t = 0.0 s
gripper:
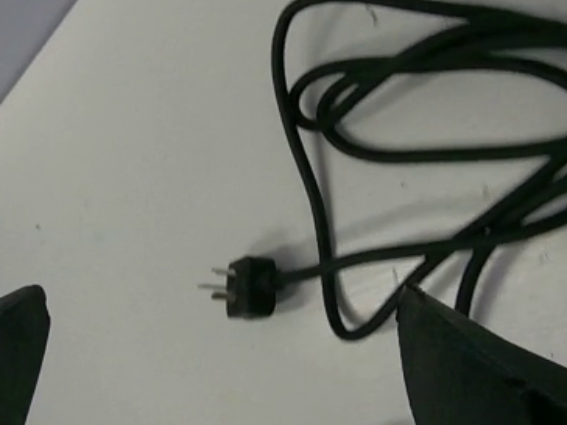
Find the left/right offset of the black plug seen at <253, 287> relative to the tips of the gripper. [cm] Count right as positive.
1.1
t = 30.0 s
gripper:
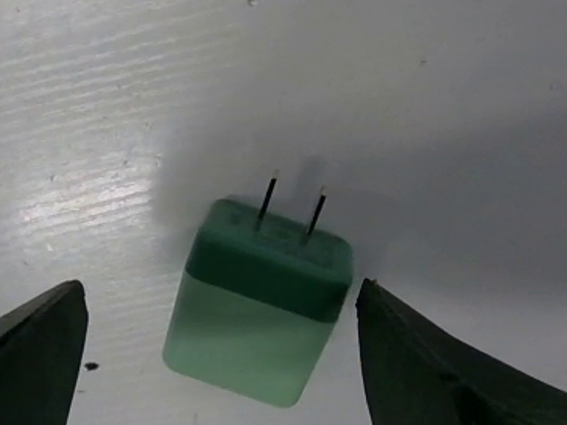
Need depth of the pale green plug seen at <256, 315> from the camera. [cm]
14.2
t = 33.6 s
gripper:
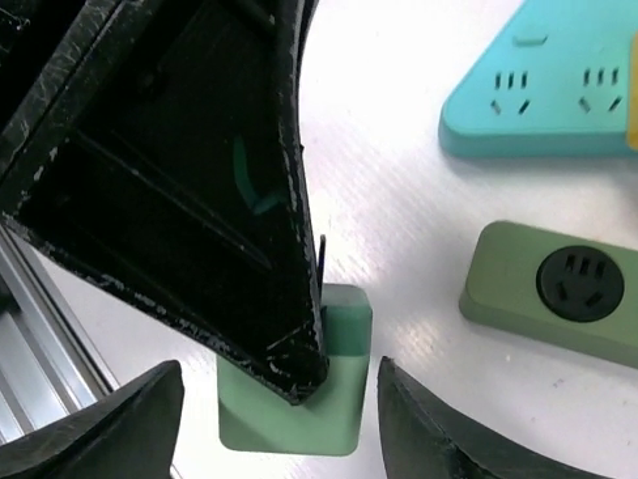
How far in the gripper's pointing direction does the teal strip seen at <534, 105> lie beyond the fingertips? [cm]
16.6
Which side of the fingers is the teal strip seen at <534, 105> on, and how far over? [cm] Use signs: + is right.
12.5
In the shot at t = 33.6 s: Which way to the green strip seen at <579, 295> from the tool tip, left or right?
right
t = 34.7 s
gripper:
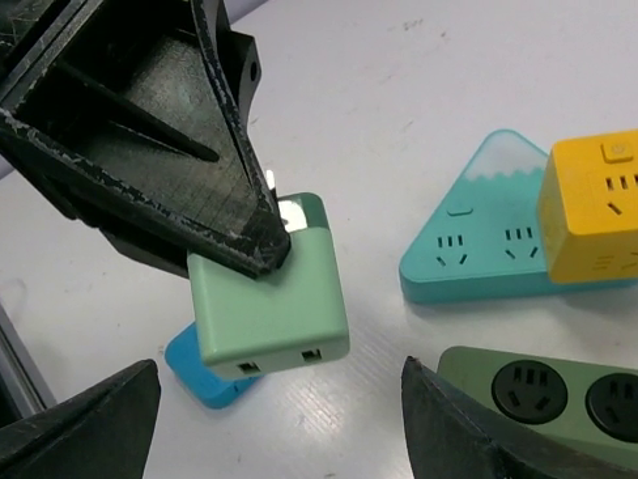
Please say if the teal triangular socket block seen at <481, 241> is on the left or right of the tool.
right
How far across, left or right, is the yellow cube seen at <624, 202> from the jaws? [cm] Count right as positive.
16.7
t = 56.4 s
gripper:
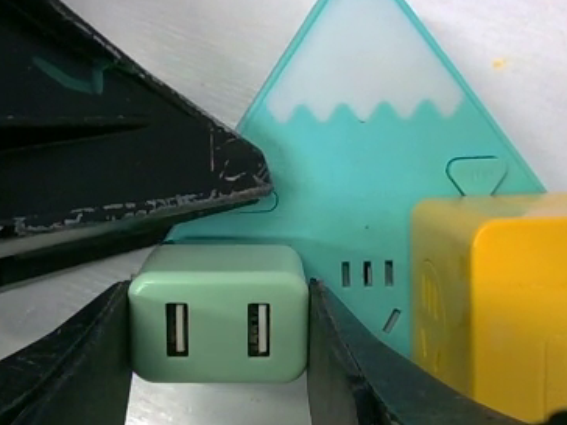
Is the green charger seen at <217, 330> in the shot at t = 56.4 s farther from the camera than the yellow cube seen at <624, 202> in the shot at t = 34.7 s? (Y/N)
N.
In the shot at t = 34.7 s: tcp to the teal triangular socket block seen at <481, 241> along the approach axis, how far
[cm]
16.4
